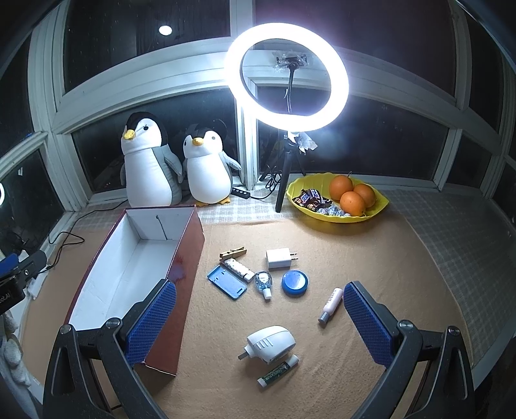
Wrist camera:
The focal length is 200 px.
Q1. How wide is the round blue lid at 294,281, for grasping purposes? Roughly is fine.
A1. I'd estimate 49 mm.

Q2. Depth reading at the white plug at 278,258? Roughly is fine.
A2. Depth: 391 mm.

